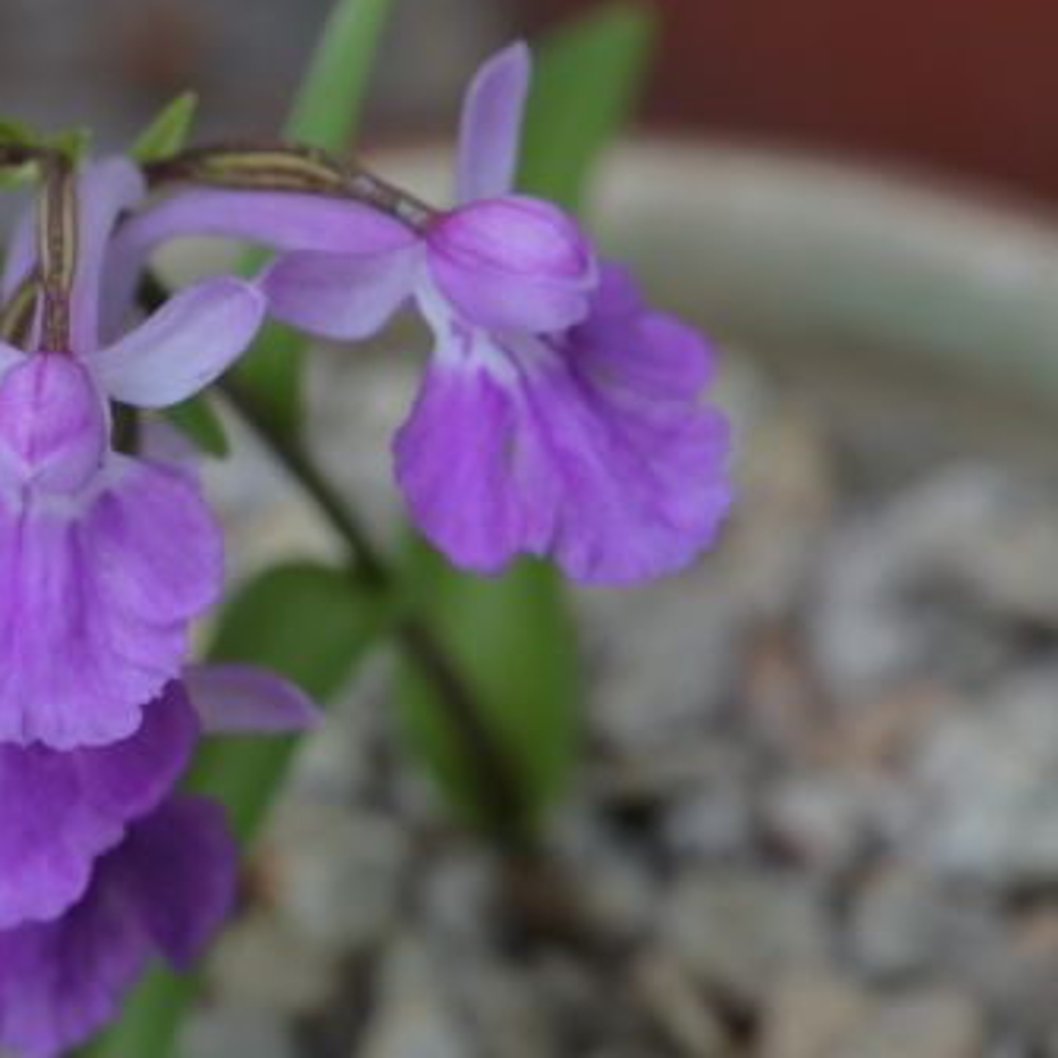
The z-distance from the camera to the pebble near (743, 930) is 344mm.
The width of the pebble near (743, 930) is 10mm.
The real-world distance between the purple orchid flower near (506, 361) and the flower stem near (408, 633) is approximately 51mm.
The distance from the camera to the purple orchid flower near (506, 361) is 276mm.
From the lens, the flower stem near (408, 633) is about 323mm away.
